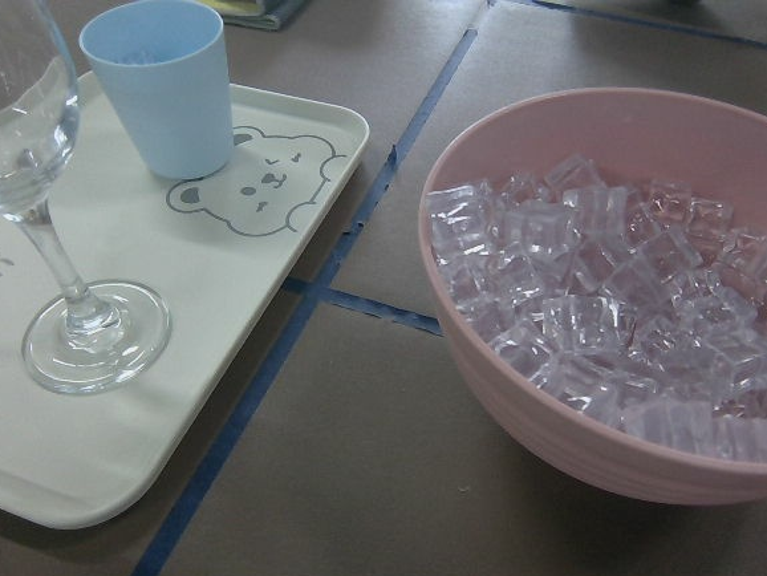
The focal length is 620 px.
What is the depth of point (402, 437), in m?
0.28
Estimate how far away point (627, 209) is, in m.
0.30
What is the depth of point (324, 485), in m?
0.27
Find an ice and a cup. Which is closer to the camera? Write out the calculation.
Ice: pixel (628, 307), depth ≈ 28.1 cm
Cup: pixel (161, 86), depth ≈ 33.4 cm
Compare the depths: 28.1 < 33.4
Answer: ice
